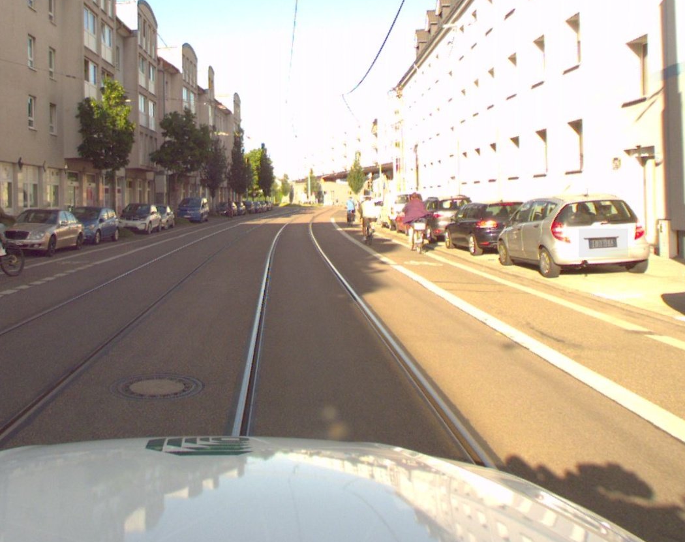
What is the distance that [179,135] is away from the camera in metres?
42.6

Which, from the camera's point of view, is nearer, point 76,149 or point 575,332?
point 575,332

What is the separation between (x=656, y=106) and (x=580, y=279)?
238 inches

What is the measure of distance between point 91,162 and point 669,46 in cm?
2726

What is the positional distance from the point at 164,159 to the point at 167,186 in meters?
14.7

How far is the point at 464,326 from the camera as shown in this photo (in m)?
8.22

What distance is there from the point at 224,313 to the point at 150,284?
3503 millimetres

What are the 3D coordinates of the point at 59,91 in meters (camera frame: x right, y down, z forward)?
(-13.85, -8.55, 28.07)

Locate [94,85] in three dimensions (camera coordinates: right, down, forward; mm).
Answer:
(-13255, -9705, 31097)

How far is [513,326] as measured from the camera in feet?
27.6

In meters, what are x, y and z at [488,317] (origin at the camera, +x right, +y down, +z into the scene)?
(1.75, 0.54, 9.07)

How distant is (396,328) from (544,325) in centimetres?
183

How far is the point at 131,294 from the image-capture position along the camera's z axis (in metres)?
9.98

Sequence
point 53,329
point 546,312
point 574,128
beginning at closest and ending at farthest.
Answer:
point 53,329
point 546,312
point 574,128

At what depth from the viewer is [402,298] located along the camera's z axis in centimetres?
1022

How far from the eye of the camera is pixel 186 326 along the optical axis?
24.6 feet

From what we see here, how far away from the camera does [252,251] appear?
1871cm

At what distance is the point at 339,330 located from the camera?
7.70m

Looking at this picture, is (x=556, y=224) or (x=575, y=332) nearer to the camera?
(x=575, y=332)

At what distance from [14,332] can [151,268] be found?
720 cm

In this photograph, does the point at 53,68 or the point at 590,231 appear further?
the point at 53,68

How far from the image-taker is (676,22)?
51.3 ft

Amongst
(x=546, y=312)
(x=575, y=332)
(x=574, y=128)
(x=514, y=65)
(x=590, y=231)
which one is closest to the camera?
(x=575, y=332)
